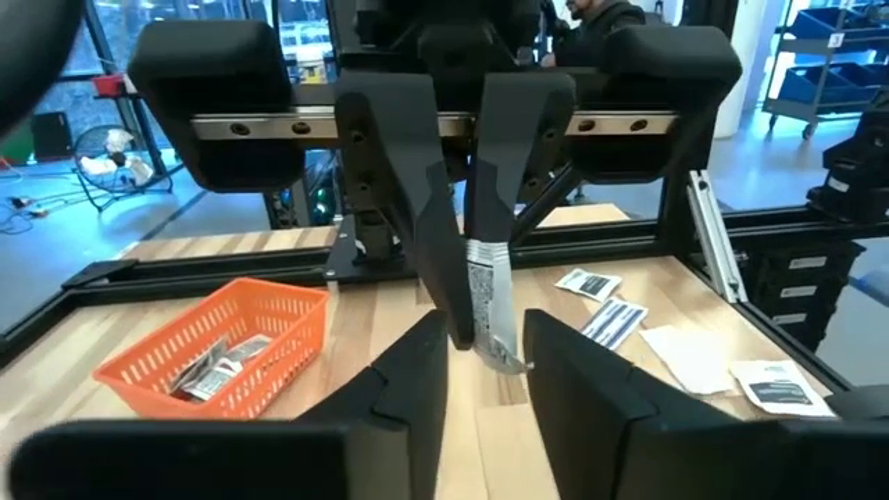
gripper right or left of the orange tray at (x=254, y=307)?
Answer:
Right.
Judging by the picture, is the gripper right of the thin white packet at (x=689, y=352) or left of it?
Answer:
Left.
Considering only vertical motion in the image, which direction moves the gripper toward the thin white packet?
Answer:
Down.
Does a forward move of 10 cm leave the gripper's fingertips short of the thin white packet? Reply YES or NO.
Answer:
YES.
